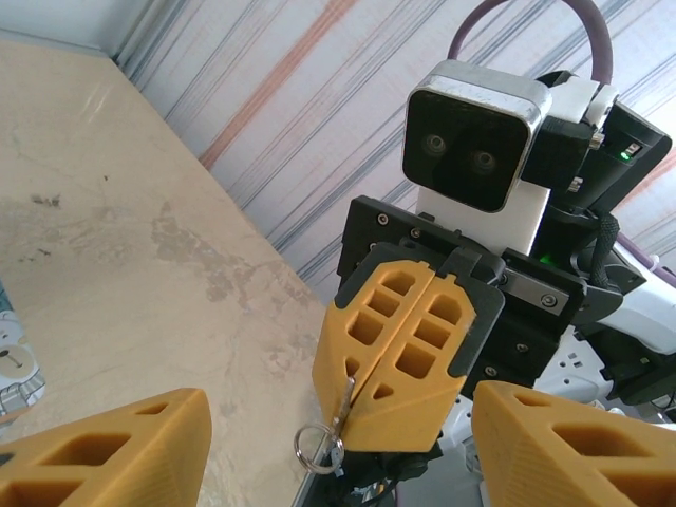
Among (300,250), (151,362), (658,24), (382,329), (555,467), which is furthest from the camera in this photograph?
(300,250)

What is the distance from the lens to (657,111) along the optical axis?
614 millimetres

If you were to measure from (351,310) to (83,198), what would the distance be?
1.599 feet

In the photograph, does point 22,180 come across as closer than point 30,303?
No

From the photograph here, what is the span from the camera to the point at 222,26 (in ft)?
2.49

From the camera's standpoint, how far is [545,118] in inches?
5.27

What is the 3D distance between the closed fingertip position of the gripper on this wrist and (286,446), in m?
0.45

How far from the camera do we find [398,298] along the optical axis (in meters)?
0.14

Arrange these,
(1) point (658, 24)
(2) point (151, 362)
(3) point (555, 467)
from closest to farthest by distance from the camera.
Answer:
(3) point (555, 467)
(2) point (151, 362)
(1) point (658, 24)

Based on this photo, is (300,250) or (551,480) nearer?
(551,480)

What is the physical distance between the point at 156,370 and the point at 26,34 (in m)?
0.61

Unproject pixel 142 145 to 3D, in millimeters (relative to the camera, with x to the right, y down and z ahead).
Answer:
(-308, -173, 658)

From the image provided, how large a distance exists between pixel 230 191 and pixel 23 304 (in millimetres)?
498

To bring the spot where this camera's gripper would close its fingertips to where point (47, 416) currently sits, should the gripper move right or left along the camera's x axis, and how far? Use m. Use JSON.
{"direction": "left", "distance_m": 0.236}

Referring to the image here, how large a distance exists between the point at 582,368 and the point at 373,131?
1.613 ft

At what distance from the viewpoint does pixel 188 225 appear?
2.033 ft

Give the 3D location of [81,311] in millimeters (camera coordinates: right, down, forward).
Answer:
(-253, 58, 411)

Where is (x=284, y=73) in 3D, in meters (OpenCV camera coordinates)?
(-0.091, -0.328, 0.751)

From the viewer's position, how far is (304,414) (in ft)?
1.81

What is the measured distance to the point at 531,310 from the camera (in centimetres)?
16.7

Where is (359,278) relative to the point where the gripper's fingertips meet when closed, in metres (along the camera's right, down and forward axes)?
(0.007, -0.026, 0.058)

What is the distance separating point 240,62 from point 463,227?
2.356 ft

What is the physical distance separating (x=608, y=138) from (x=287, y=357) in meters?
0.50

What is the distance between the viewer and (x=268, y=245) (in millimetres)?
751

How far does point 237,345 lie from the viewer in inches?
21.19

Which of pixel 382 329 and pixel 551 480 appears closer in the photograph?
pixel 551 480

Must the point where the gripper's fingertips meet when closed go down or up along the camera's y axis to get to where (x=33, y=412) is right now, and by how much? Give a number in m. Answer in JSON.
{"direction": "down", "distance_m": 0.093}
